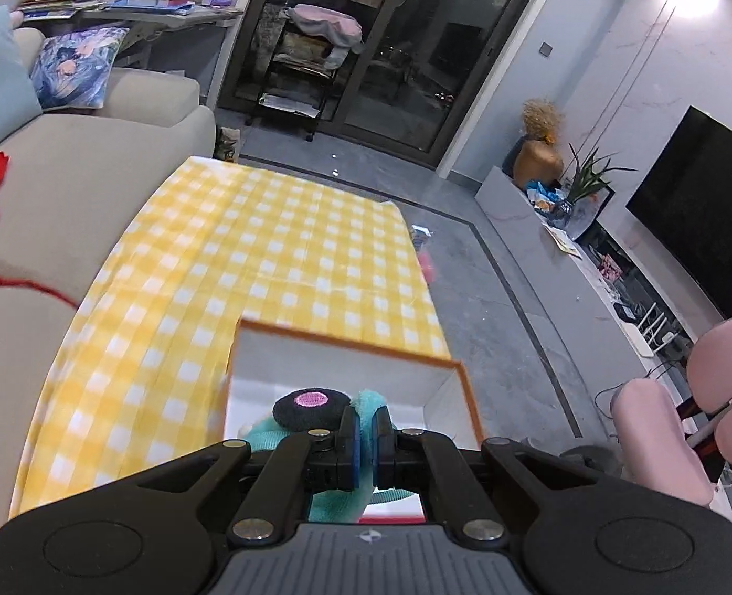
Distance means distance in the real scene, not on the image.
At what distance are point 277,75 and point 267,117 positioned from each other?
0.306 m

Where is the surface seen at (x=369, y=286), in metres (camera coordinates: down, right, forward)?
(-0.021, 0.006, 0.745)

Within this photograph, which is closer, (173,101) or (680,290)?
(173,101)

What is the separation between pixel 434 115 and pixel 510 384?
6.854 feet

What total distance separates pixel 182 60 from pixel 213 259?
210.6 centimetres

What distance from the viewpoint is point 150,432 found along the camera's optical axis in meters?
0.379

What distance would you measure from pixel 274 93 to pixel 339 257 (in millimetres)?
2087

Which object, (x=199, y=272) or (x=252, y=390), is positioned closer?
(x=252, y=390)

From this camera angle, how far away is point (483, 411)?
46.83 inches

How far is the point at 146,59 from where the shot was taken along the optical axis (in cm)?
177.3

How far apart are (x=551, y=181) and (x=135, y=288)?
95.10 inches

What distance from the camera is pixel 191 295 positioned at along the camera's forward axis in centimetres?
55.3

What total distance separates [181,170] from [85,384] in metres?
0.573

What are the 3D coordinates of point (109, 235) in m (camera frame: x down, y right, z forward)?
(-0.117, -0.454, 0.583)

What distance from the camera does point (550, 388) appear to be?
4.661ft

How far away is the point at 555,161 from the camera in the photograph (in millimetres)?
2156

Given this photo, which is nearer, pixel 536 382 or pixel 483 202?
pixel 536 382

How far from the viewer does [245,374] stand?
475 mm

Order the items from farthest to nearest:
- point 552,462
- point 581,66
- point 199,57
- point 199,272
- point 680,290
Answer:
point 581,66 → point 199,57 → point 680,290 → point 199,272 → point 552,462

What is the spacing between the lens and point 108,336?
44.1cm

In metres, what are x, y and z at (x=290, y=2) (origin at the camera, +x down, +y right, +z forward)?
(-1.868, -0.470, 1.925)

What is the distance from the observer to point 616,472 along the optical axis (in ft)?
3.428

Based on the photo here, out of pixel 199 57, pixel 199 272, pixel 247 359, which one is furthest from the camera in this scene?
pixel 199 57
